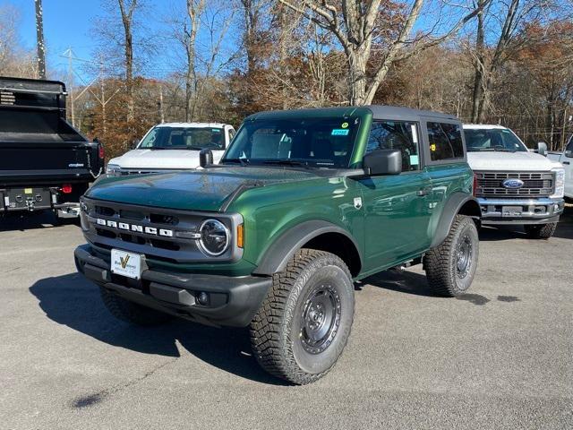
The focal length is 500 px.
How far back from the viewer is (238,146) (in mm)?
4984

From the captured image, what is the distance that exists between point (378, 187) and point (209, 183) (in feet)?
4.79

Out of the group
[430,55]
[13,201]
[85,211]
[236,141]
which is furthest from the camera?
[430,55]

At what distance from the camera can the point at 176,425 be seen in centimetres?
301

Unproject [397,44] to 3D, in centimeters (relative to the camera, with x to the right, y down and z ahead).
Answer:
(294, -450, 1323)

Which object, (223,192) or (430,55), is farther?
(430,55)

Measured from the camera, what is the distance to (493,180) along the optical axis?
8516 millimetres

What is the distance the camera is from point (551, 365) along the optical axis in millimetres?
3801

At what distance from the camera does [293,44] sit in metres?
13.8

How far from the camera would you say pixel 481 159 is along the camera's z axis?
8.77 metres

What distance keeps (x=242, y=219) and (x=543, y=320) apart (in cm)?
344

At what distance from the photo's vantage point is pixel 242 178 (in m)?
3.68

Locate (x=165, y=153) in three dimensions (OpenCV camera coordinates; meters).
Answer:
(-2.30, -1.16, 9.51)

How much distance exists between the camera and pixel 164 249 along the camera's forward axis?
10.8 ft

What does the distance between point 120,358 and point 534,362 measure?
127 inches

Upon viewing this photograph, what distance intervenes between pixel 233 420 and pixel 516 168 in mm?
7106

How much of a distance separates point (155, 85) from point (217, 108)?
11.3ft

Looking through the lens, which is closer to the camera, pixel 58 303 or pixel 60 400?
pixel 60 400

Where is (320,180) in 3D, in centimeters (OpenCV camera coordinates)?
(25, -26, 371)

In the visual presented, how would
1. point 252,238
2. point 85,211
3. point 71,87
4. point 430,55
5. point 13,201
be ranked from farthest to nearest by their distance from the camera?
point 71,87
point 430,55
point 13,201
point 85,211
point 252,238

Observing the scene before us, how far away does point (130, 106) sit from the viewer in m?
24.4

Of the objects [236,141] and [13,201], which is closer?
[236,141]

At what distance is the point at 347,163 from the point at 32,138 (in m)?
7.66
